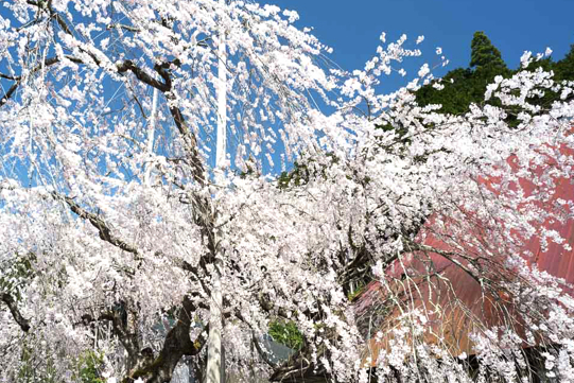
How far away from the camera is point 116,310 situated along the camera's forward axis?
24.7ft

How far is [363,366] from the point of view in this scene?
253 inches

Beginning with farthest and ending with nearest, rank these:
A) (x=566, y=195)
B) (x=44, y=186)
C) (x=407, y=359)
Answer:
1. (x=566, y=195)
2. (x=407, y=359)
3. (x=44, y=186)

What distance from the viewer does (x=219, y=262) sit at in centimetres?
591

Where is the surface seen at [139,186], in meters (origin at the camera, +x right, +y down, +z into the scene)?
(-1.79, -0.06, 5.48)

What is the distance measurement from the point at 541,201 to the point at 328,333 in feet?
13.4

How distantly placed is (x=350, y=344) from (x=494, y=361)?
5.43 ft

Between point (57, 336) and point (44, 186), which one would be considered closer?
point (44, 186)

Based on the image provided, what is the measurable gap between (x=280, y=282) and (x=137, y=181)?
7.37 ft

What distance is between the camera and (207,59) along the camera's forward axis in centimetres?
557

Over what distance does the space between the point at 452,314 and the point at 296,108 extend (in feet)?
11.1

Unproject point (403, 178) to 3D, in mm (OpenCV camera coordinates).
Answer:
(1632, -150, 7297)

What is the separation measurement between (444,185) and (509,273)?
154 centimetres

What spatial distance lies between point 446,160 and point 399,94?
1144mm

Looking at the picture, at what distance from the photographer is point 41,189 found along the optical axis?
4.39 metres

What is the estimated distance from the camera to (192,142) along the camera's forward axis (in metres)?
5.73

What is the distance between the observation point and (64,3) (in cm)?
477

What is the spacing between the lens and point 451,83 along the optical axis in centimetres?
2672

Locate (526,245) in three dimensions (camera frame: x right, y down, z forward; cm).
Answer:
(401, 98, 879)

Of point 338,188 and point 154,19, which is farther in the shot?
point 338,188

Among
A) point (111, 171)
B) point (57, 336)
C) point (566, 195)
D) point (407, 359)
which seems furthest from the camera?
point (566, 195)

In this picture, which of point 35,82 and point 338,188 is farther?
point 338,188

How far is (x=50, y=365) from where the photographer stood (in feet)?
25.5
